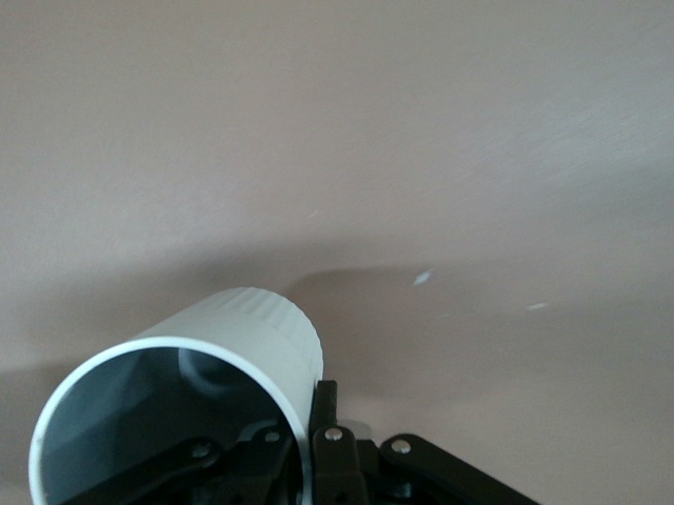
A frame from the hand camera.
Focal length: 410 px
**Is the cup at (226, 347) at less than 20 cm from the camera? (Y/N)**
Y

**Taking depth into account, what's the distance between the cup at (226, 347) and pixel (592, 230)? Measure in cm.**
19.3

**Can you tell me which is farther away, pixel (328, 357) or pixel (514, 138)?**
pixel (328, 357)

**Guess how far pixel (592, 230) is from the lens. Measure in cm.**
21.2

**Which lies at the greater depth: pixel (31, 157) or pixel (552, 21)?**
pixel (31, 157)

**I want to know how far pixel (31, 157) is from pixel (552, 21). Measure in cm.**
32.2

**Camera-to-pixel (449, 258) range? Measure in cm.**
22.8

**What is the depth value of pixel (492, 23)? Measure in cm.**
21.0

